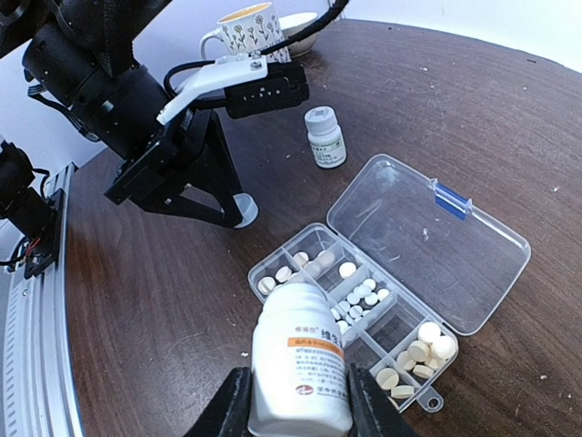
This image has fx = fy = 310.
[request] Suppose the lens is sharp at the distance of the white bottle @ <300, 387>. Is the small bottle @ <326, 138> blurry from being behind the focus or in front of the focus?
[reply] behind the focus
[request] In a depth map where nearer surfaces are rendered brighter, which of the small bottle @ <326, 138> or the white bottle @ <300, 387> would appear darker?
[reply] the small bottle
